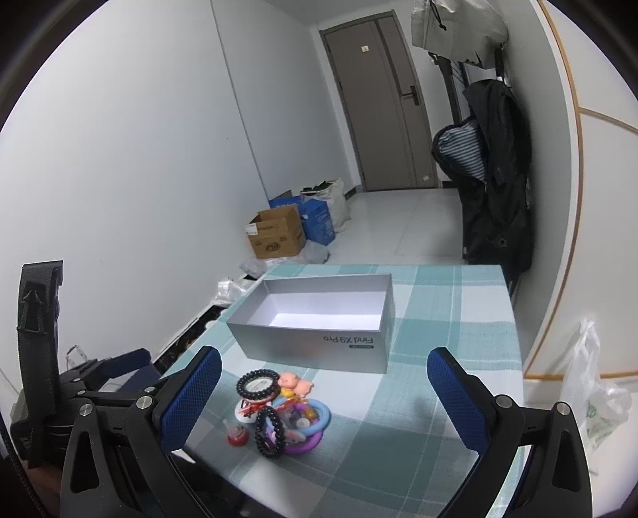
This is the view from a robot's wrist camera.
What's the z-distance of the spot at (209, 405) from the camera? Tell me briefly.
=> Close to 242 millimetres.
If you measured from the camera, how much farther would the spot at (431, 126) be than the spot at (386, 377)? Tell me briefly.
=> Something like 1677 millimetres.
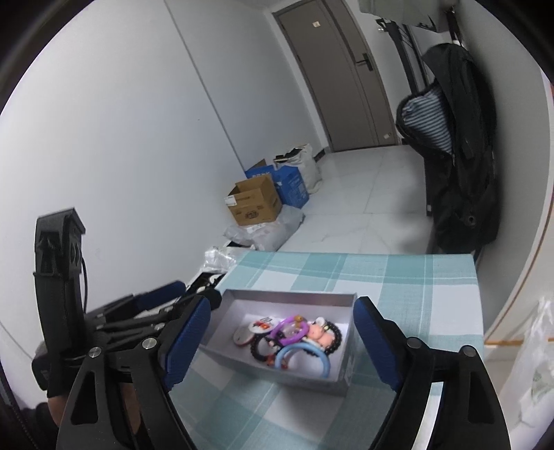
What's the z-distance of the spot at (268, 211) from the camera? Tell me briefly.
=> Close to 1194 millimetres.
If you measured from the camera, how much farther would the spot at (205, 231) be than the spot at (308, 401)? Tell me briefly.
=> Something like 1013 millimetres.
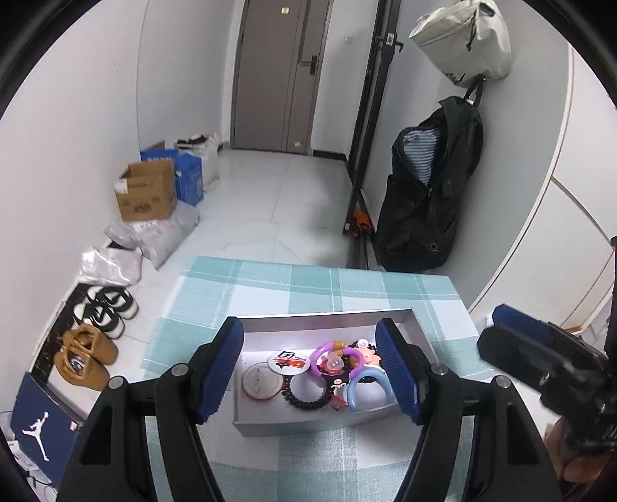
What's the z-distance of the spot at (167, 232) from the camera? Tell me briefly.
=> Close to 891 millimetres.
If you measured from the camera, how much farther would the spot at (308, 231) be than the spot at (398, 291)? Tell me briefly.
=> Something like 876 millimetres.
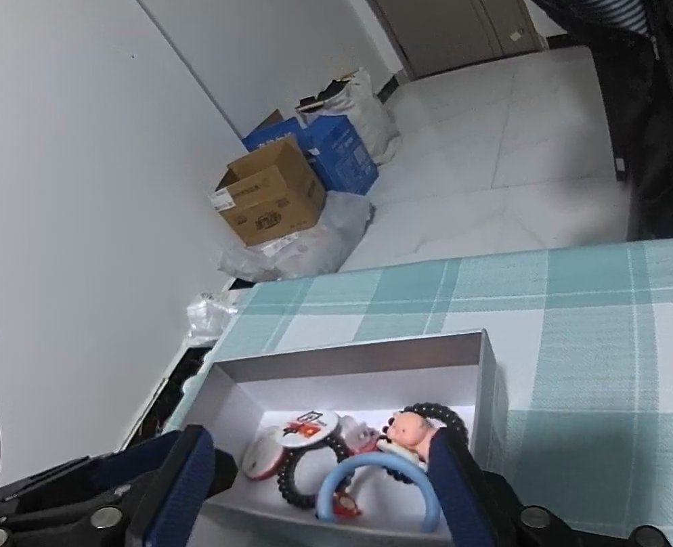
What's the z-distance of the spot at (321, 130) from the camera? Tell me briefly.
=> Close to 1360 millimetres.
